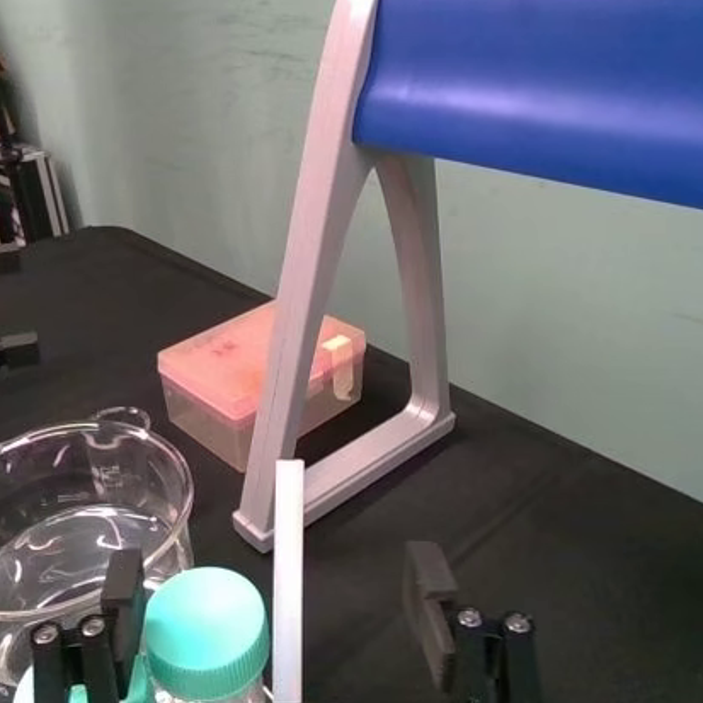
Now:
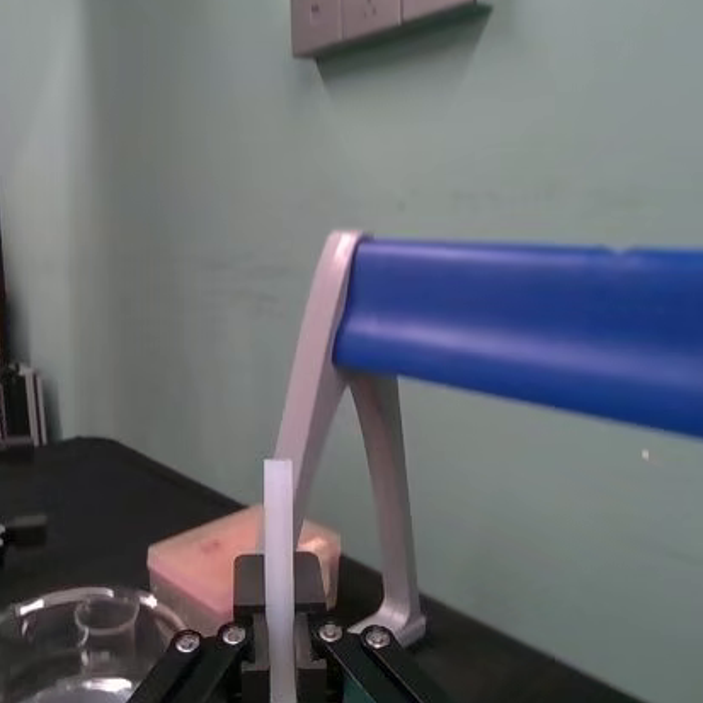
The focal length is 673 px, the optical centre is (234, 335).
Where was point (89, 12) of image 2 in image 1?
out of view
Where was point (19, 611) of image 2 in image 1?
[1, 451]
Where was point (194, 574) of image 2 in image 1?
[207, 381]
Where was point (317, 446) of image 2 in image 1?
[333, 246]
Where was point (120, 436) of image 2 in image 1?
[134, 222]
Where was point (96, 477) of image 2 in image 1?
[107, 271]
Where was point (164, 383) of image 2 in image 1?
[179, 161]
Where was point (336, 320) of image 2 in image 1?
[357, 86]
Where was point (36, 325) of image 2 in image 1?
[40, 104]
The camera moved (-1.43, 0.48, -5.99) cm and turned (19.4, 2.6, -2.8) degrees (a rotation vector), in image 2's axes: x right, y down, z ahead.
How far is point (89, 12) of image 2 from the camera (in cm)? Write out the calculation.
Same point in image 1: out of view, so can't triangulate
Depth ≈ 129.9 cm
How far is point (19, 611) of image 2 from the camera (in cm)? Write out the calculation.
Same point in image 1: (1, 451)
Lens distortion: small
Without the rotation = (1, 451) rotated by (-19.4, -2.6, 2.8) degrees = (-79, 701)
Parallax in x = -79 - 19 = -98 px
Pixels from centre = -79 - 234 = -313 px
Depth = (focal length × move right - pixels from centre × move ahead) / parallax = (673 × (-1.43) - (-313) × (-5.99)) / (-98) = (-962.39 - 1874.87) / (-98) = -2837.26 / (-98) = 29.0 cm
